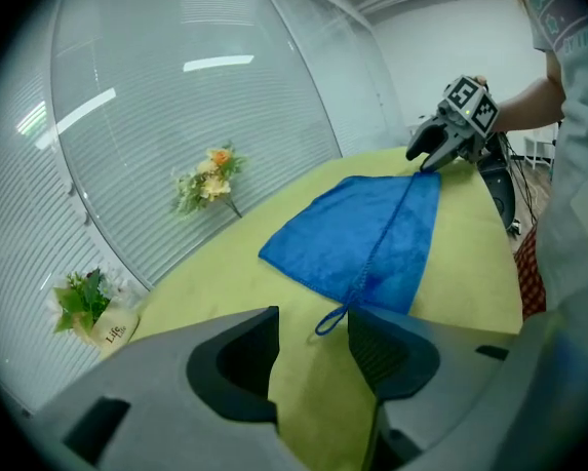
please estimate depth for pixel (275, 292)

Approx. 0.178 m.

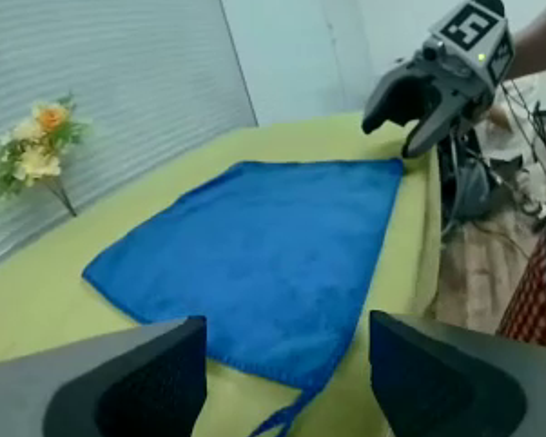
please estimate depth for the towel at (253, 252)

Approx. 0.239 m.

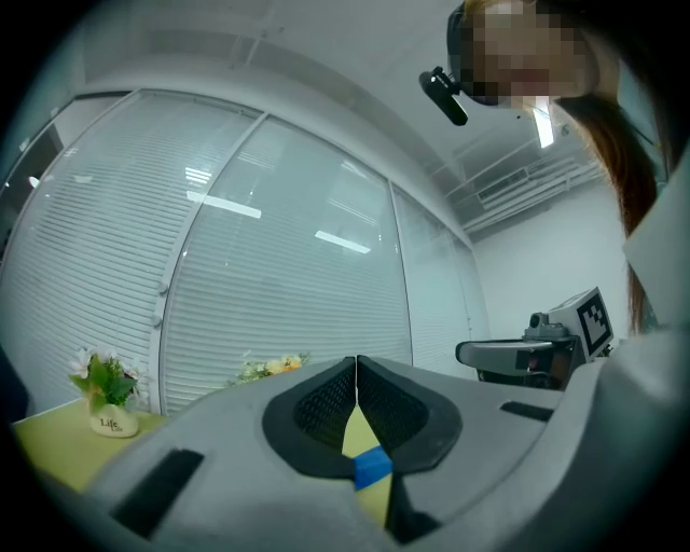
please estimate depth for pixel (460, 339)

Approx. 1.264 m.

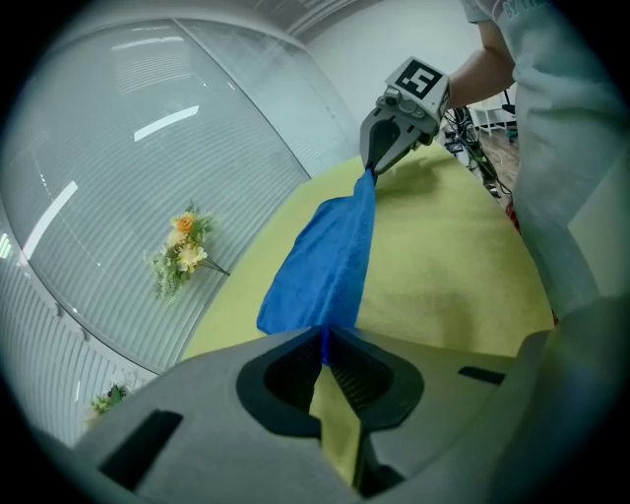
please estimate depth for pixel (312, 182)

Approx. 0.637 m.

